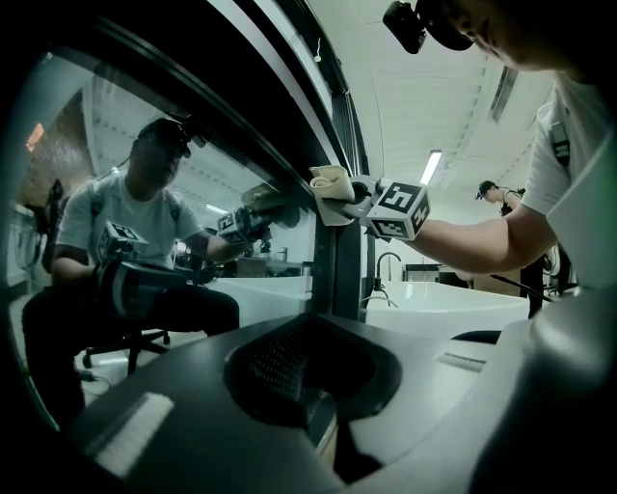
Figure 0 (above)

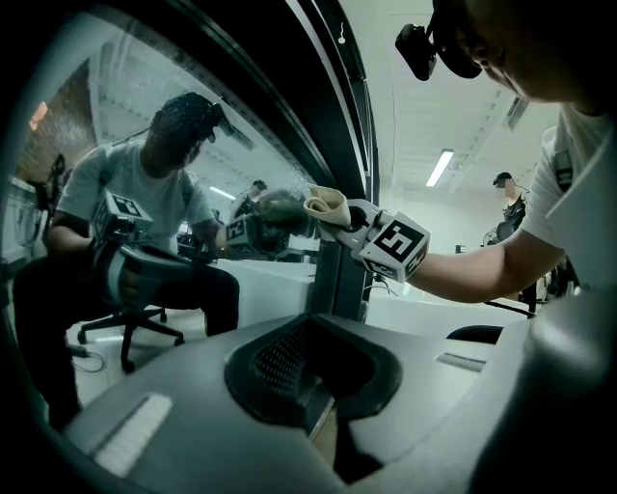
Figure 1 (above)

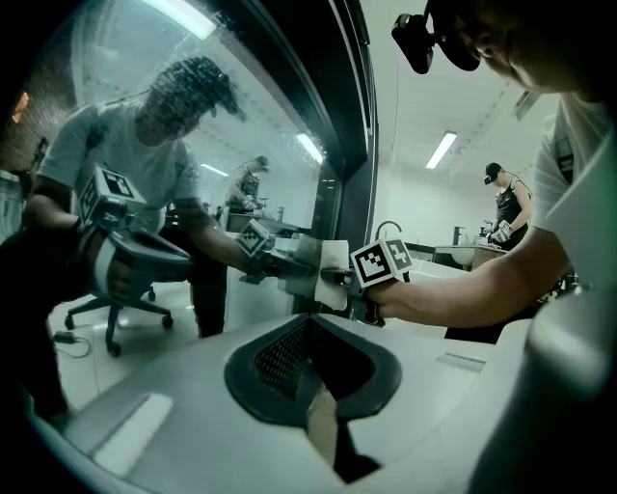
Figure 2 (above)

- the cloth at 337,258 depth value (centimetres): 34.2
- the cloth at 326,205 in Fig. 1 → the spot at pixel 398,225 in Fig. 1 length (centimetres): 10.9
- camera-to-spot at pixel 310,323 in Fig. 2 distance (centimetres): 9.7
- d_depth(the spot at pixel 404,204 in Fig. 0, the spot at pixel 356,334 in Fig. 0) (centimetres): 10.2
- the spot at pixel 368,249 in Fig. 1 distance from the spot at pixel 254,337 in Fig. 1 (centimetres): 17.4
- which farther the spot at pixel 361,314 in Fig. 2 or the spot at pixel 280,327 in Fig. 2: spot at pixel 361,314 in Fig. 2
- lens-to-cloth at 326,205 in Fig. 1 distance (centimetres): 21.9
